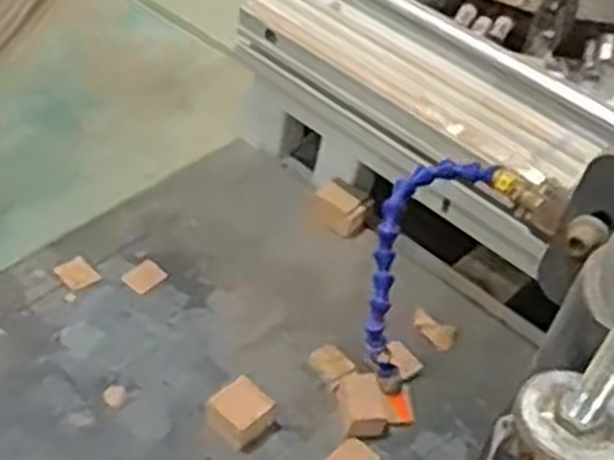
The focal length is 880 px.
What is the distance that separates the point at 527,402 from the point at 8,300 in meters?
0.66

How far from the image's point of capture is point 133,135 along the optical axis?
2700 mm

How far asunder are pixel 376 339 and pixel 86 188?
5.048 ft

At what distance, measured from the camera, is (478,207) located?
979mm

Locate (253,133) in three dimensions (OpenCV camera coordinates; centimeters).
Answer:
(-7.0, -12.2, 113.1)

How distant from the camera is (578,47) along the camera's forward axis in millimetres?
940

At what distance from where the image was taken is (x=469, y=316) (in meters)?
0.99

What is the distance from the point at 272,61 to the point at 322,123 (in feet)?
0.31

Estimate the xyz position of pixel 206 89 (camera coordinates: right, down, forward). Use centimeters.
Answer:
(-31.4, -43.0, 271.4)

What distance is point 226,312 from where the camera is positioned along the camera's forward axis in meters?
0.94

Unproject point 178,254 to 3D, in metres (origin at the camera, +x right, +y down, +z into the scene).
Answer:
(-0.156, 0.030, 1.048)

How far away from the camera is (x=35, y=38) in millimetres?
2555

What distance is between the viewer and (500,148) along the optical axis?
87.0 centimetres

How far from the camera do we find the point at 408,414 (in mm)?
885

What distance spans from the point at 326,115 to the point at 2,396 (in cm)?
49.2

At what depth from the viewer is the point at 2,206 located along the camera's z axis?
2.05 m

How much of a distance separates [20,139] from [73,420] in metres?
1.55
